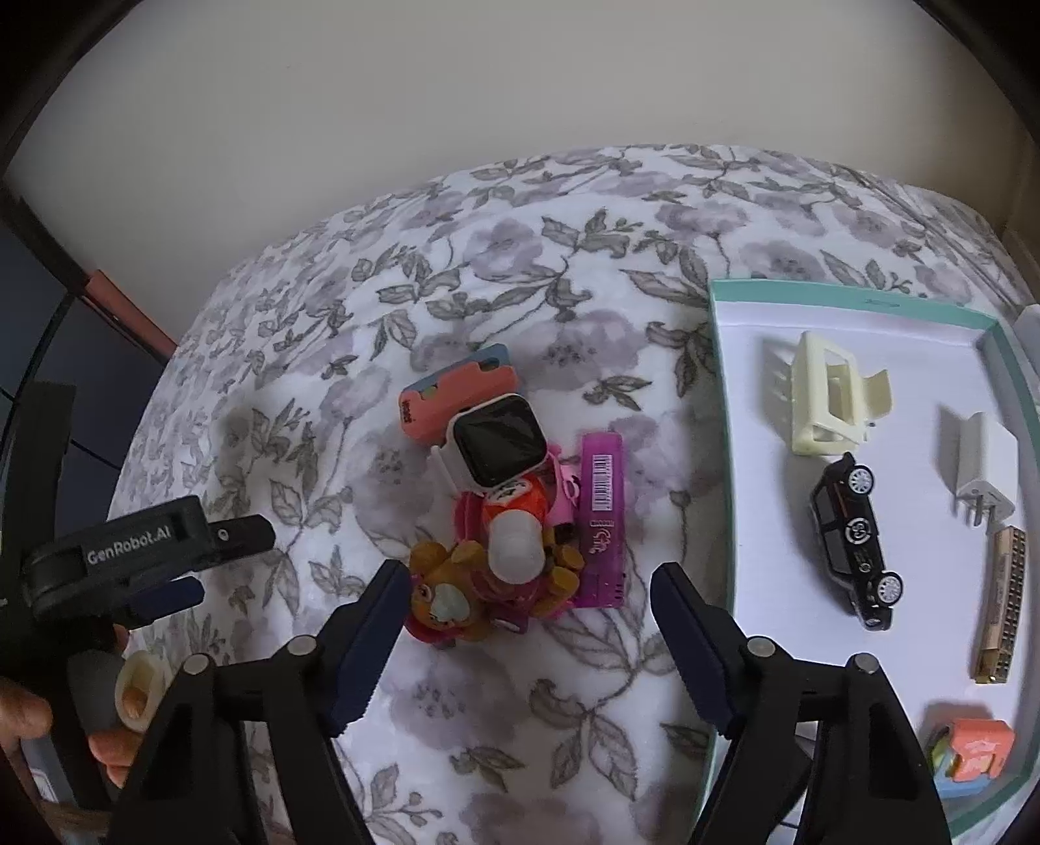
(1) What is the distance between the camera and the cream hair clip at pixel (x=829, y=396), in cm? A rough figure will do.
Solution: Its depth is about 14 centimeters.
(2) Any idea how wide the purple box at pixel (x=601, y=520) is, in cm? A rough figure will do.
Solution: Maybe 2 centimeters.
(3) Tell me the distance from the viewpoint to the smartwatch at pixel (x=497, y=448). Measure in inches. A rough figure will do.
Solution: Estimated at 6 inches.
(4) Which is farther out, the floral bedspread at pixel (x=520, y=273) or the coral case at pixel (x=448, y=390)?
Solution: I think the floral bedspread.
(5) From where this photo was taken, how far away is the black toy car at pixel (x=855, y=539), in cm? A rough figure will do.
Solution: About 11 centimeters.
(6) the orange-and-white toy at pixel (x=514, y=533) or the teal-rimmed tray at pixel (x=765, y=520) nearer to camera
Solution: That's the orange-and-white toy.
